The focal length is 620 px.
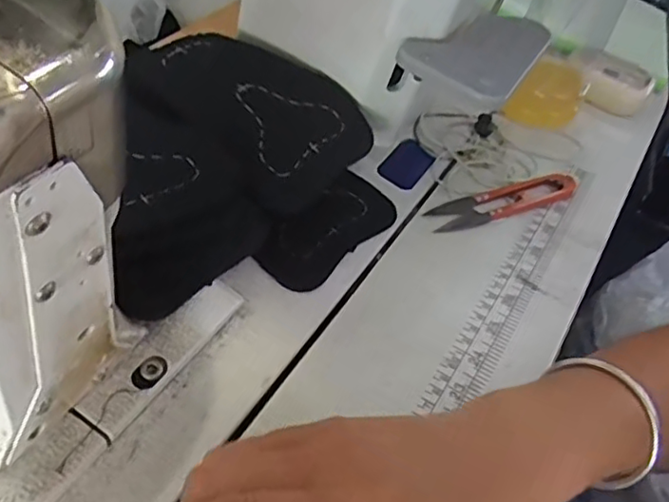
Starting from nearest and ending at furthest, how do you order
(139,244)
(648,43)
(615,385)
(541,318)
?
1. (615,385)
2. (139,244)
3. (541,318)
4. (648,43)

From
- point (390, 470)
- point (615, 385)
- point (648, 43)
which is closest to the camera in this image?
point (390, 470)

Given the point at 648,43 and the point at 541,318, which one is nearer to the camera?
the point at 541,318

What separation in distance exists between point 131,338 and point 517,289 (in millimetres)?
231

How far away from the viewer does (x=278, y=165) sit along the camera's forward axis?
13.99 inches

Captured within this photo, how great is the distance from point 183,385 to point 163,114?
15.5 centimetres

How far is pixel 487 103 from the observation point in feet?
1.212

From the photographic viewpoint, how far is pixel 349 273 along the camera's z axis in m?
0.376

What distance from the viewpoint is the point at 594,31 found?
750 mm

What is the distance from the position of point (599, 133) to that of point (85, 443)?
18.38 inches

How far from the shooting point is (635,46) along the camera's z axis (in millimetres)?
820

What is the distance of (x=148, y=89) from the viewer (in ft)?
1.183

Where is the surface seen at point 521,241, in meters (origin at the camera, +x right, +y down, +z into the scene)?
(0.126, -0.007, 0.418)

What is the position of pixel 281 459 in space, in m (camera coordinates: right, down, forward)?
(-0.017, 0.067, 0.199)

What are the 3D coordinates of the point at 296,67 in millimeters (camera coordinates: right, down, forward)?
(-25, -122, 412)

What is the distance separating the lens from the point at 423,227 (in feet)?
1.348

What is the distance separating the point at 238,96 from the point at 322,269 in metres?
0.115

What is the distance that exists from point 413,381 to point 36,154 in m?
0.228

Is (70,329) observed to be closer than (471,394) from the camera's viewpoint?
Yes

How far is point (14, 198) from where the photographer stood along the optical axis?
159 millimetres

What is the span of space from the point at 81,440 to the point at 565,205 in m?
0.347

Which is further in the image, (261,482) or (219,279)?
(219,279)

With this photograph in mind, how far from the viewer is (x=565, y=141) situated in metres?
0.510
